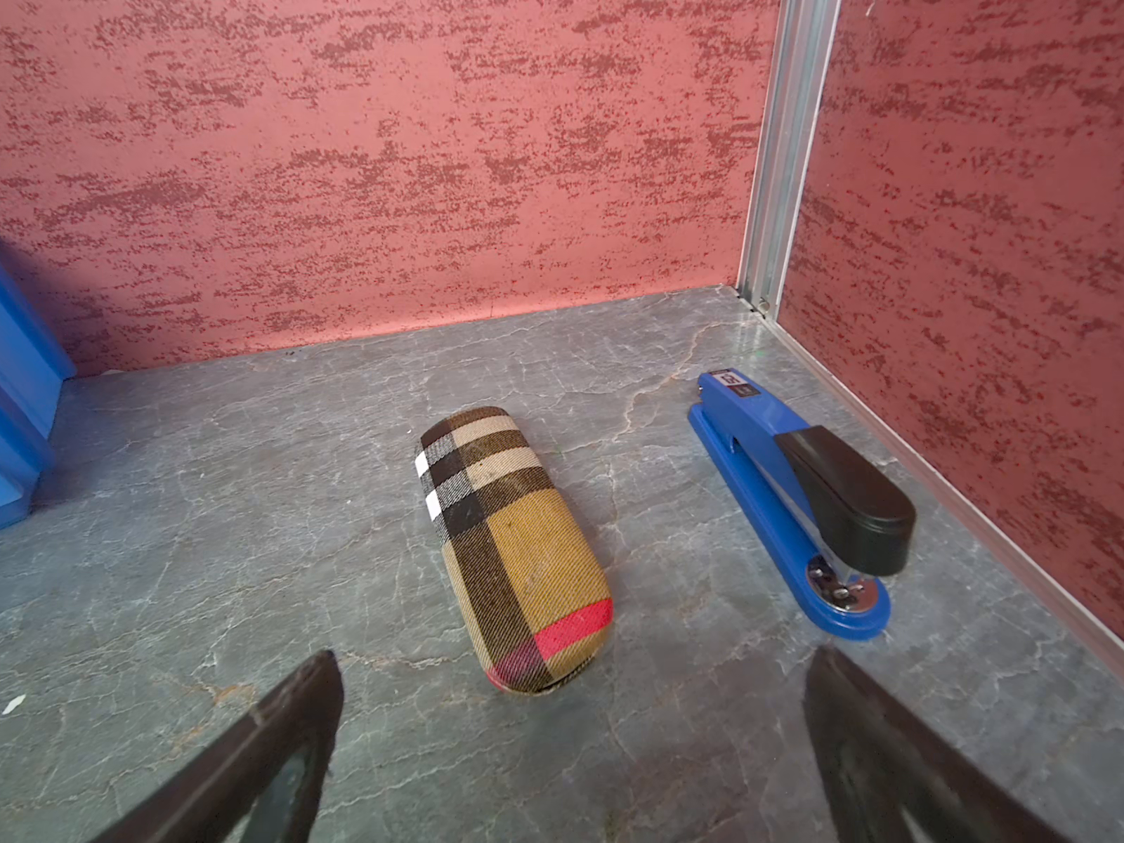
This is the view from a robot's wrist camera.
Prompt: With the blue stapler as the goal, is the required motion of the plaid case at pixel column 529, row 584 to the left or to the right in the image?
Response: right

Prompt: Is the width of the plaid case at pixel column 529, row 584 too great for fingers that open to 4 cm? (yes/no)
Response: yes

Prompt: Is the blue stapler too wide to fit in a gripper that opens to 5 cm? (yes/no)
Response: yes

